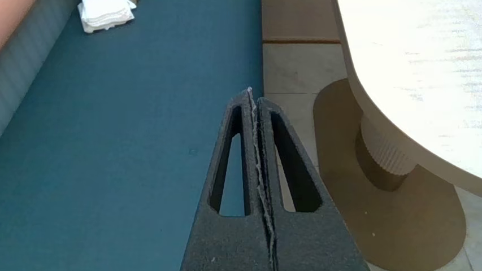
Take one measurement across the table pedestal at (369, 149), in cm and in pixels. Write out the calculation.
Actual size: about 76.3 cm
Edges: (334, 83), (434, 270)
Size in the image = sqrt((434 - 334)^2 + (270 - 83)^2) = 212 px
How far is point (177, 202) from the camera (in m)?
0.66
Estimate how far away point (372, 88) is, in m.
0.36
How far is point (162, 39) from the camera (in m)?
1.00
